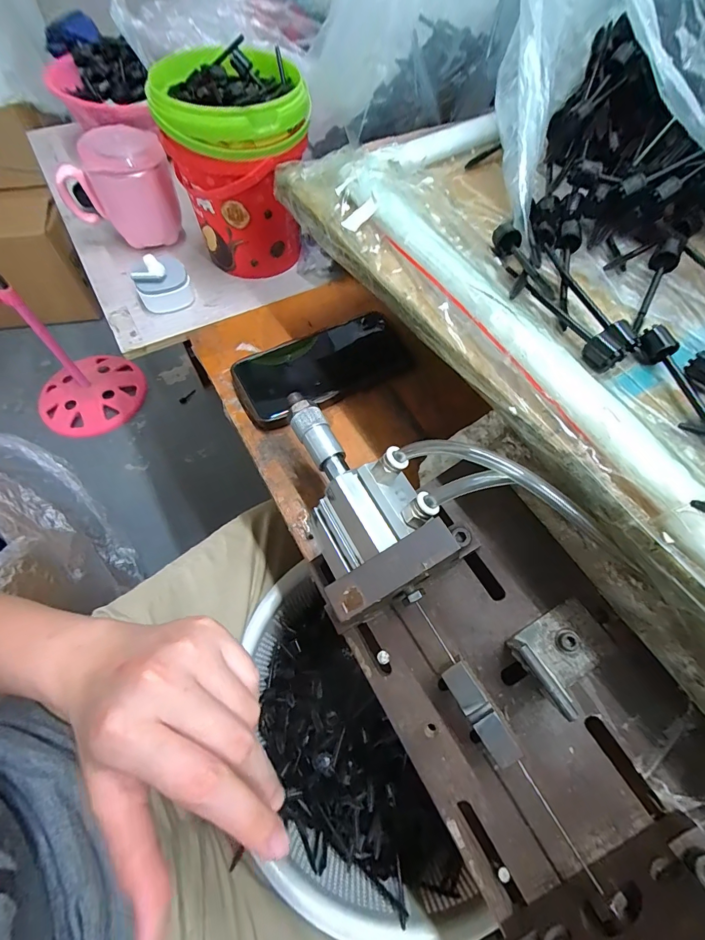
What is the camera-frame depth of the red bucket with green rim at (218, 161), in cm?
40.1
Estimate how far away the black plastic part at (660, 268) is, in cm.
23.7
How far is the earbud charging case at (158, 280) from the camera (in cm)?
41.2
